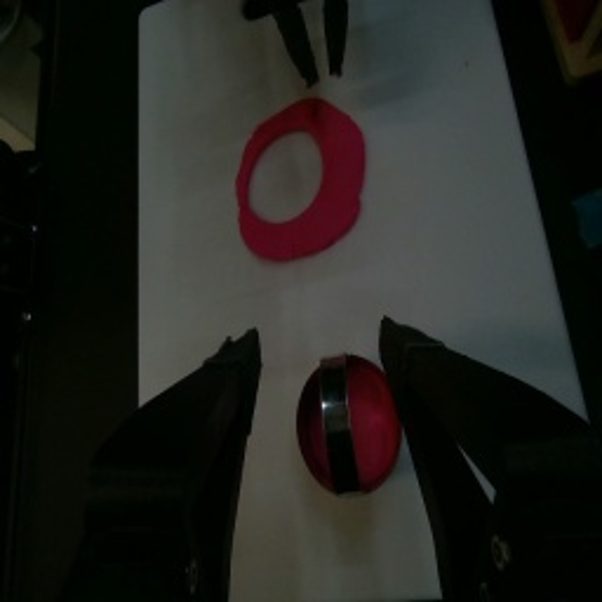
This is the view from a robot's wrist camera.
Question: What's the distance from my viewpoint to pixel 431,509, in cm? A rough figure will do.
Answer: 11 cm

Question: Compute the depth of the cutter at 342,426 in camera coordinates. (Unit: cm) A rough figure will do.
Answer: 15 cm

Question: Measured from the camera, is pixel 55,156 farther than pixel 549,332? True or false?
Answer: True

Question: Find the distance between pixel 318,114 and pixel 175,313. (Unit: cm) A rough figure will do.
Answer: 14 cm

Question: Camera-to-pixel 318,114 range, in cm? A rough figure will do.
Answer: 25 cm

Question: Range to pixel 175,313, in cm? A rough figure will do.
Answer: 25 cm

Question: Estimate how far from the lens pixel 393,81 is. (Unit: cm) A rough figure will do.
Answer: 24 cm

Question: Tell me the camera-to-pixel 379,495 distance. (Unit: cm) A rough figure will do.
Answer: 20 cm

